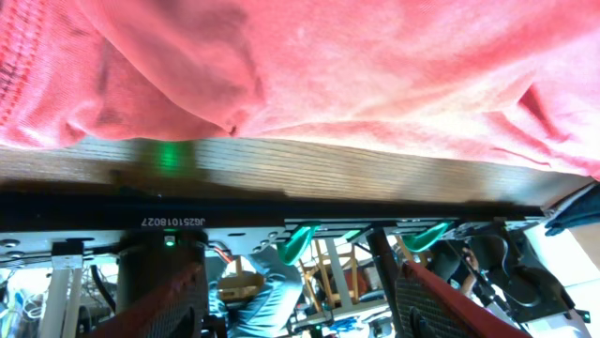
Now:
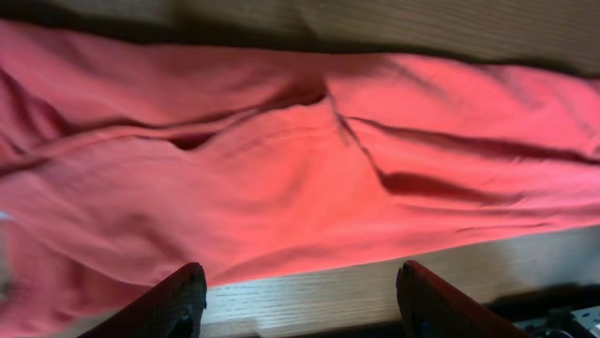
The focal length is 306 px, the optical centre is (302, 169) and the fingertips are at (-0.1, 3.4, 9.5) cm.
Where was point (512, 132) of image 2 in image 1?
out of view
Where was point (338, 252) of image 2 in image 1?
[399, 137]
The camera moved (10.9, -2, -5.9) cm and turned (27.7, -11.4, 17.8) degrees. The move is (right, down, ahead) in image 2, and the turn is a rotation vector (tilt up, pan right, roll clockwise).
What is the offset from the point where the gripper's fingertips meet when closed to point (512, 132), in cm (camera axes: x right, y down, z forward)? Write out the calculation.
In image 1: out of view, so can't triangulate
Estimated depth ≈ 26.5 cm
Right of the camera ≈ 18.5 cm
Down from the camera ≈ -3.2 cm
Offset = (right, down, depth) - fingertips = (18.5, -3.2, 26.5) - (-0.1, 3.4, 9.5) = (18.6, -6.6, 17.0) cm
Between the fingers? no
